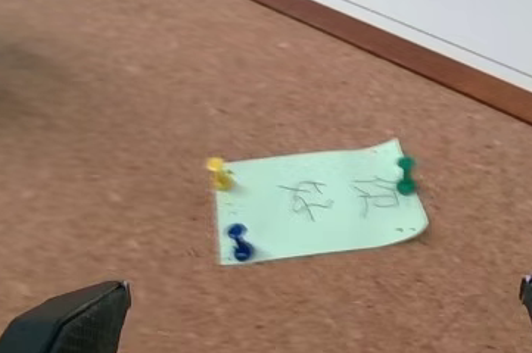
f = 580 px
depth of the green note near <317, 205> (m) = 0.216
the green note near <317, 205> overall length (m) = 0.077
